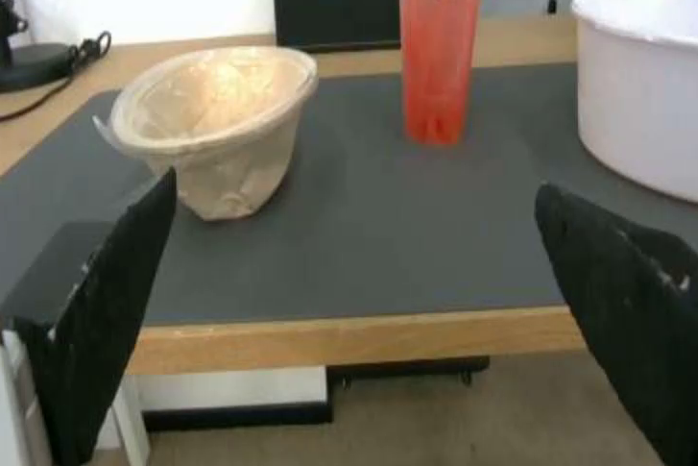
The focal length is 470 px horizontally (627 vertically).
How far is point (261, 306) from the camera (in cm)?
27.5
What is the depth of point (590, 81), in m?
0.363
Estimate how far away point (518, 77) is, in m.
0.557
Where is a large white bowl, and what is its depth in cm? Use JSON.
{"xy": [679, 57], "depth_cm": 29.1}
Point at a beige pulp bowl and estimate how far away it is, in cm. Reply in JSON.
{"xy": [211, 114], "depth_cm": 41.6}
